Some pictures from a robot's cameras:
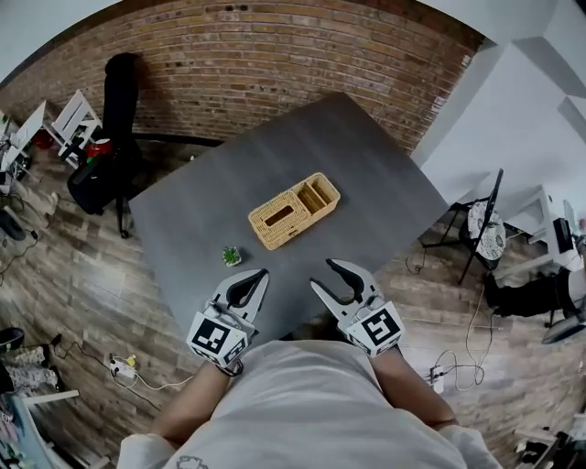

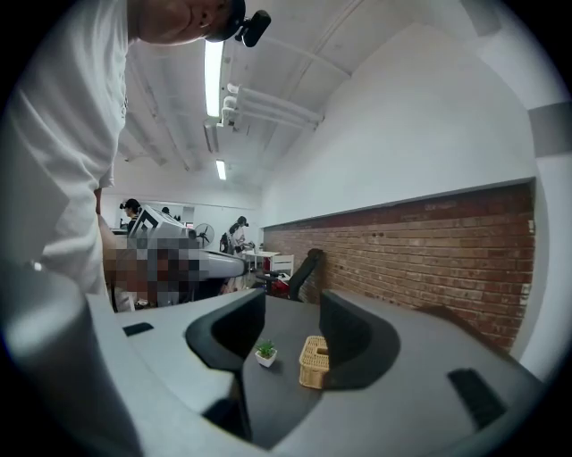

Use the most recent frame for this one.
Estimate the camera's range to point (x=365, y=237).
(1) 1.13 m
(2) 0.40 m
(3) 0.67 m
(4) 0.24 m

(1) 1.13 m

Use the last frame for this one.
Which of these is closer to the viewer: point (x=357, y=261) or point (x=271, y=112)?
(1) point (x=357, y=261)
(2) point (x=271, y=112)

(1) point (x=357, y=261)

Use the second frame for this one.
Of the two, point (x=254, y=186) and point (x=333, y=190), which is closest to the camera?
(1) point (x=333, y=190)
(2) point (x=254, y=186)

(1) point (x=333, y=190)

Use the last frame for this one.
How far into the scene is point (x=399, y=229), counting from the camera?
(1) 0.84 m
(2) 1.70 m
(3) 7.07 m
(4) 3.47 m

(1) 0.84 m

